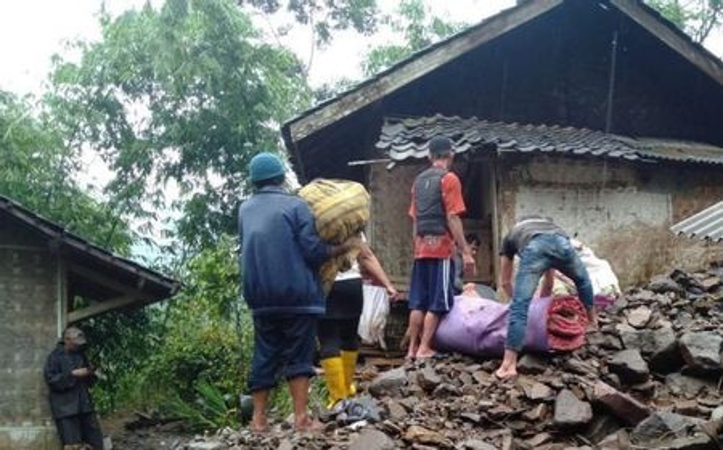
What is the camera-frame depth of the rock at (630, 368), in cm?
549.2
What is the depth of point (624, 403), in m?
4.816
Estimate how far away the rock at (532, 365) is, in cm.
570.3
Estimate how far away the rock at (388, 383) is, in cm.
577.3
